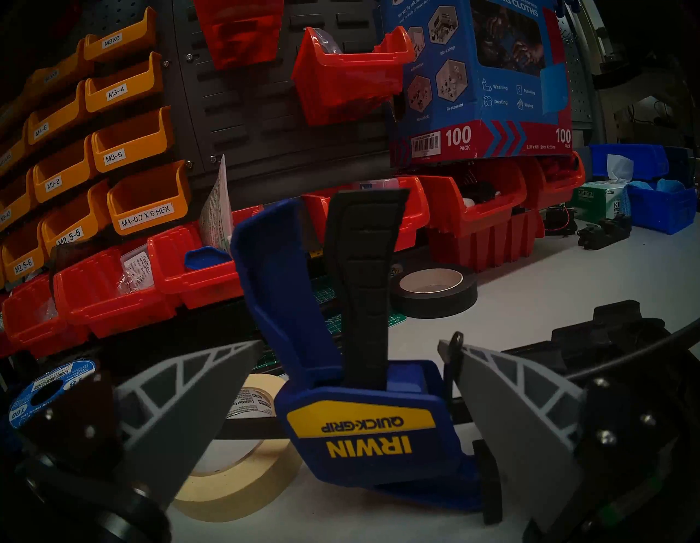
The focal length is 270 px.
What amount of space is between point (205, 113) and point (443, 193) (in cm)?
33.5

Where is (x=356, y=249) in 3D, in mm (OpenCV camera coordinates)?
(2, -7, 83)

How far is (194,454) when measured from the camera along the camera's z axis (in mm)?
68

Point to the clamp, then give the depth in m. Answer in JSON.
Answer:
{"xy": [363, 428], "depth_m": 0.092}

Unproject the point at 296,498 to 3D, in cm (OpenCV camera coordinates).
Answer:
(-3.1, 13.3, 13.8)

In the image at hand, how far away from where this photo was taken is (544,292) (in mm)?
293

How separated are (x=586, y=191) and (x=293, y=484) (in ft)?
2.287

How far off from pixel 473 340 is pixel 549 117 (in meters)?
0.269

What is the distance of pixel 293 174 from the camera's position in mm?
401

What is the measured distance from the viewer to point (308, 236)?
0.399 m

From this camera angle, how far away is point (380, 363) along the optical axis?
0.092 m

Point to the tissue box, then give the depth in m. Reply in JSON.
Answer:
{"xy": [595, 198], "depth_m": 0.461}

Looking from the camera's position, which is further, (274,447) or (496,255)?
(496,255)

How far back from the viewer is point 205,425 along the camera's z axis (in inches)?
2.93

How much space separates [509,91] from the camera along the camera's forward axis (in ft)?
0.766

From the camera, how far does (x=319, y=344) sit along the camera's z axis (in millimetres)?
98

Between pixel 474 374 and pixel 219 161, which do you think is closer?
pixel 474 374

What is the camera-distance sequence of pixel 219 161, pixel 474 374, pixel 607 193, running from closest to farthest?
pixel 474 374 < pixel 219 161 < pixel 607 193

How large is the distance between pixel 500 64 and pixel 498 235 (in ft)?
0.720
